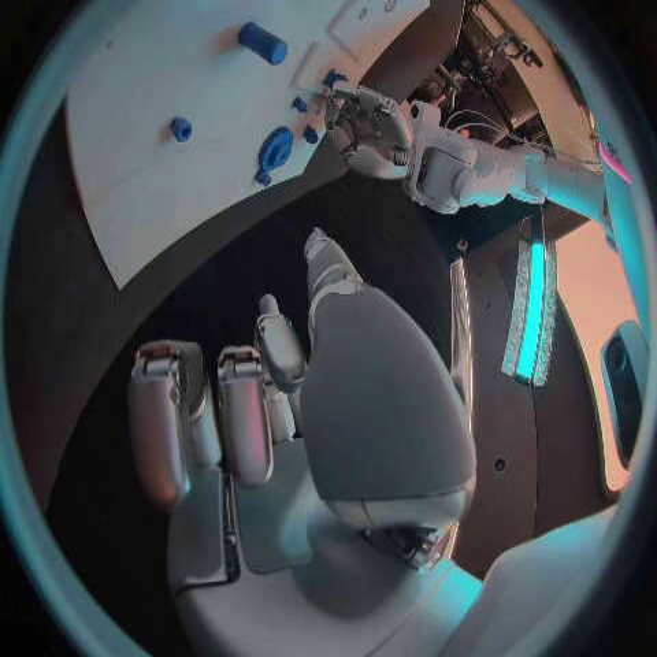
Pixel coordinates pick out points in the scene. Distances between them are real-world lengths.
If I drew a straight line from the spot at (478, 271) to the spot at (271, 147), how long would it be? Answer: I get 286.5 cm.
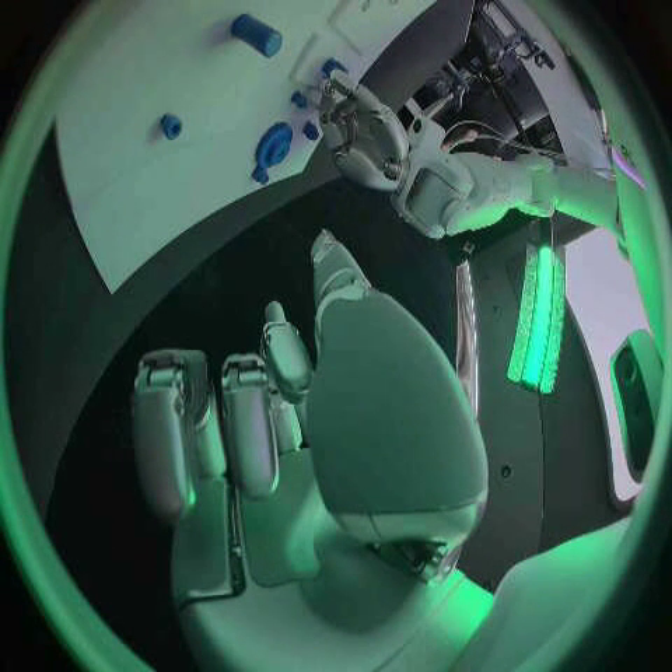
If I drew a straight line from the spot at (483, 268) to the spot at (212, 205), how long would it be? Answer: I get 303.7 cm.
